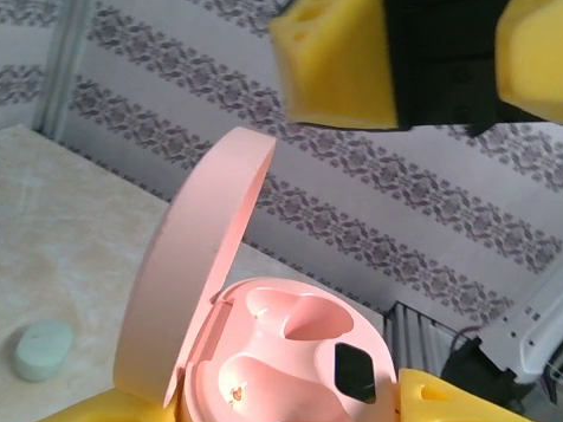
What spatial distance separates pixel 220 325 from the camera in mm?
89

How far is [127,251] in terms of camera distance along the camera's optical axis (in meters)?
0.631

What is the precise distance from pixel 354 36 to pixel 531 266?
2.518ft

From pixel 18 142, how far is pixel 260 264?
439 millimetres

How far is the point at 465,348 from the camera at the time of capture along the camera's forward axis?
19.96 inches

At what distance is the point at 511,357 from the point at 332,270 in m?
0.418

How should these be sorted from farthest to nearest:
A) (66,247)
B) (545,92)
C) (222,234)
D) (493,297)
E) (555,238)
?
(493,297)
(555,238)
(66,247)
(545,92)
(222,234)

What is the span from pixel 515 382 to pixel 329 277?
1.403 feet

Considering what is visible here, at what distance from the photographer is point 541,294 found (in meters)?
0.465

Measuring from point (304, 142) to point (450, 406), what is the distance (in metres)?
0.737

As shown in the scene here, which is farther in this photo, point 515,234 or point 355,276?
point 355,276

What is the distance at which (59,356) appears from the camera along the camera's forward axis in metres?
0.412

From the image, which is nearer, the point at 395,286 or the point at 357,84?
the point at 357,84

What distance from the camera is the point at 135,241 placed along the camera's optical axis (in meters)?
0.659

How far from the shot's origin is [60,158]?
0.772m

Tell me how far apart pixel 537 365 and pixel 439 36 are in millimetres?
420

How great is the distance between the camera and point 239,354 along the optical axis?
82mm

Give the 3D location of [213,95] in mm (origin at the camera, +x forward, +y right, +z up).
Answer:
(804, -116, 198)

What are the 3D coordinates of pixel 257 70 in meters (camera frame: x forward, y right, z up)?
(0.776, -0.040, 0.231)

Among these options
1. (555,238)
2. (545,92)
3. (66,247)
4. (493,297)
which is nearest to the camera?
(545,92)

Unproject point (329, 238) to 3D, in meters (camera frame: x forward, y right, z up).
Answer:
(0.840, 0.086, -0.049)

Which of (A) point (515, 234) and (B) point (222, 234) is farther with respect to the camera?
(A) point (515, 234)

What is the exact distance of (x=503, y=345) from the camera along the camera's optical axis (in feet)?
1.552
